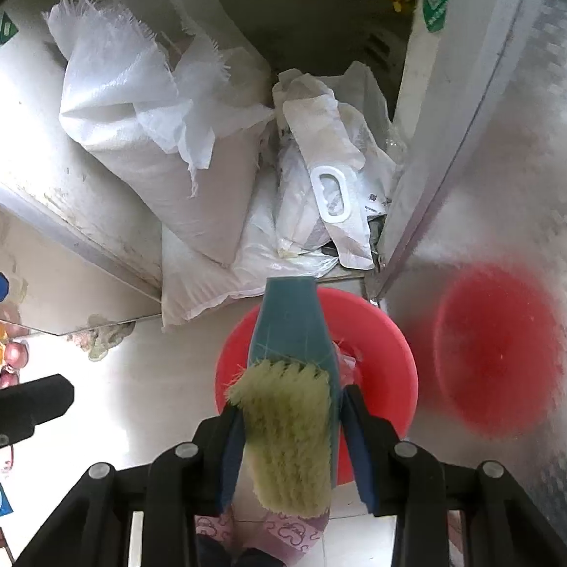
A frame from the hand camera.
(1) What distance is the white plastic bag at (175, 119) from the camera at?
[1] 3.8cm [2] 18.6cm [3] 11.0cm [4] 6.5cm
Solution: [2] 18.6cm
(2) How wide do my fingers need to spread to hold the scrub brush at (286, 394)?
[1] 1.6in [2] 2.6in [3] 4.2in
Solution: [1] 1.6in
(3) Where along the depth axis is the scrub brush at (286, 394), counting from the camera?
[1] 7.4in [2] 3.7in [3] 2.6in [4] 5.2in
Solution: [2] 3.7in
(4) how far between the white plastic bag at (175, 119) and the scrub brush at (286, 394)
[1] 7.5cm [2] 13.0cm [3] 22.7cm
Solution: [3] 22.7cm
